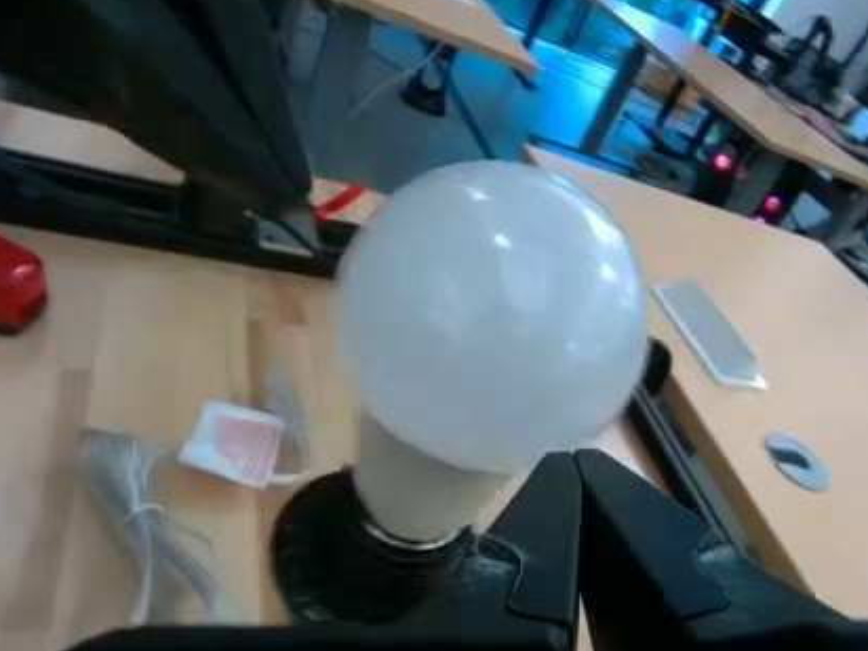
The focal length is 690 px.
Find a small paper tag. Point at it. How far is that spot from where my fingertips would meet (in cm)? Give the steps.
Where the fingertips would meet: pixel (593, 474), depth ≈ 10.9 cm
Small paper tag: pixel (230, 449), depth ≈ 41.4 cm
Forward = object depth - fingertip depth = 41.4 - 10.9 = 30.5 cm
Right of the fingertips ≈ -18.9 cm
Down from the fingertips ≈ 3.7 cm
Straight-line distance = √(forward² + right² + down²) = √(30.5² + (-18.9)² + 3.7²) = 36.1 cm
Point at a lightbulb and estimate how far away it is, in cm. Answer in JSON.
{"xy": [489, 277], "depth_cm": 10.3}
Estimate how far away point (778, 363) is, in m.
0.876
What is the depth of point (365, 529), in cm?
15.9
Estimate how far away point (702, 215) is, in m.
1.212
